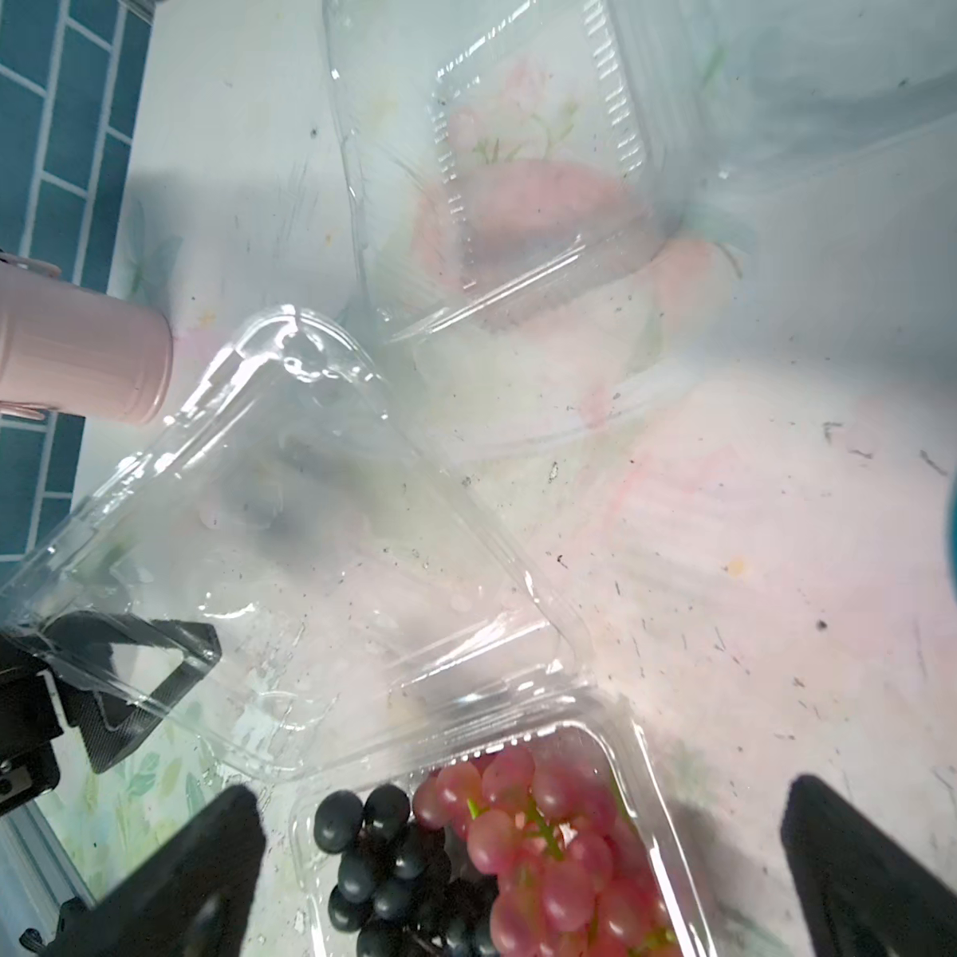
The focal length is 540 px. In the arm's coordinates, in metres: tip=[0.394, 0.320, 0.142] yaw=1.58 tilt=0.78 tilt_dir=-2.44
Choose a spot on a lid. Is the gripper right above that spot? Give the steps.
Lid: at (360, 636)
Spot straight below the gripper: (688, 669)
Offset right in the image ≈ -0.176 m
Offset up in the image ≈ -0.002 m
Image right, in the arm's axes = (cos(yaw), sin(yaw)) = (cos(1.58), sin(1.58)) = (-0.009, 1.000)
Image up, in the arm's axes = (-sin(yaw), cos(yaw)) = (-1.000, -0.009)
Move = offset right × image right + offset up × image up = -0.176 × (-0.009, 1.000) + (-0.002) × (-1.000, -0.009) = (0.004, -0.176) m
Goal = tip + move = (0.394, 0.320) + (0.004, -0.176) = (0.398, 0.144) m
Length of the move = √(0.004² + (-0.176)²) = 0.176 m
Lined up (within 0.02 m)? 0.176 ≥ 0.02, so no
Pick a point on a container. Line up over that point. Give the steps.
Container: at (519, 121)
Spot straight below the gripper: (688, 669)
Offset right in the image ≈ -0.072 m
Offset up in the image ≈ 0.236 m
Image right, in the arm's axes = (cos(yaw), sin(yaw)) = (cos(1.58), sin(1.58)) = (-0.009, 1.000)
Image up, in the arm's axes = (-sin(yaw), cos(yaw)) = (-1.000, -0.009)
Move = offset right × image right + offset up × image up = -0.072 × (-0.009, 1.000) + 0.236 × (-1.000, -0.009) = (-0.235, -0.074) m
Goal = tip + move = (0.394, 0.320) + (-0.235, -0.074) = (0.159, 0.246) m
Length of the move = √((-0.235)² + (-0.074)²) = 0.246 m
Lined up before moving (within 0.02 m)? 0.246 ≥ 0.02, so no
